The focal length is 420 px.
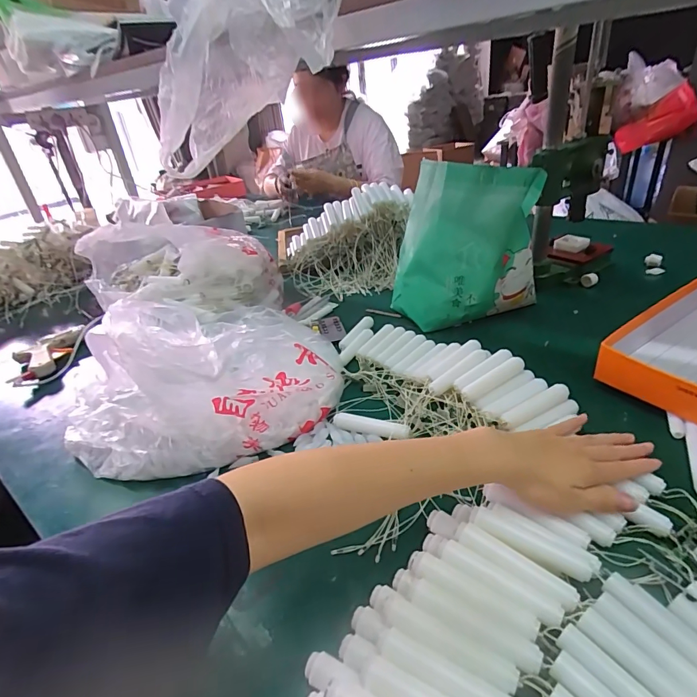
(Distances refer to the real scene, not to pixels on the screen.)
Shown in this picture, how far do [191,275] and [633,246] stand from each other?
82.4cm

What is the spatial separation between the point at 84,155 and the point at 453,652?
1.875 m

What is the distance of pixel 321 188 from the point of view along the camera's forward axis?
4.750ft

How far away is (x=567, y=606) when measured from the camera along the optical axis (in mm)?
289

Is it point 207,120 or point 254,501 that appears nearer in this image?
point 254,501

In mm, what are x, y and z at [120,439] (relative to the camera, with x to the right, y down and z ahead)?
(-264, 106, 491)

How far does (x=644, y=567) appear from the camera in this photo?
1.072ft

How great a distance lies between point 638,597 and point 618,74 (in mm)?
2490

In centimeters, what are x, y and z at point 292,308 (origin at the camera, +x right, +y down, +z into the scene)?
(-10.8, -7.7, 81.6)

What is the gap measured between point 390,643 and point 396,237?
0.801m

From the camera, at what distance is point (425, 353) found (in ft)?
2.007

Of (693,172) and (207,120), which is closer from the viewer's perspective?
(207,120)

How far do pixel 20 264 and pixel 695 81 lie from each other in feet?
7.991

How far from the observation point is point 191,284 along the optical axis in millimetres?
711

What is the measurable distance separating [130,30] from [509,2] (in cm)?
65.0

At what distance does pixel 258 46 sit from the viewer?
52.9cm

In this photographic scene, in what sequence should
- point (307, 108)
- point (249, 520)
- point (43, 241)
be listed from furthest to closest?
point (307, 108), point (43, 241), point (249, 520)

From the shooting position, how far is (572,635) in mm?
271

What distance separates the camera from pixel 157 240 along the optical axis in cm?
87.3

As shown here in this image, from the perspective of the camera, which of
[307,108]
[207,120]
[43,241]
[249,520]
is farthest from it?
[307,108]

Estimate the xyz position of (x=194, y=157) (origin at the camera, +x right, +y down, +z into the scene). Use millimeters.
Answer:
(-220, -272, 605)

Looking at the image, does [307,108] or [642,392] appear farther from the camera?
[307,108]

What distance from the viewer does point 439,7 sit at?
379 millimetres
